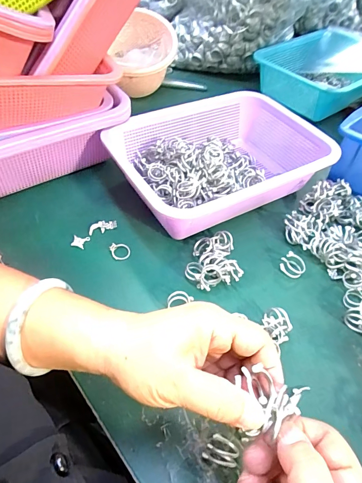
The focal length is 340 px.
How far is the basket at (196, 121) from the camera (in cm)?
44.8
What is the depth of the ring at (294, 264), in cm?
38.4
